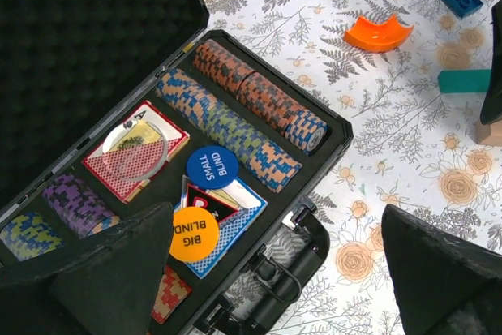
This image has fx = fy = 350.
Question: How far is the teal block @ [458, 81] from my fingertips in millimeters?
Answer: About 372 millimetres from the teal block @ [458, 81].

Question: what sideways move puts the gripper in line with the orange curved block @ [377, 37] in millimeters?
Answer: Should be 126 millimetres right.

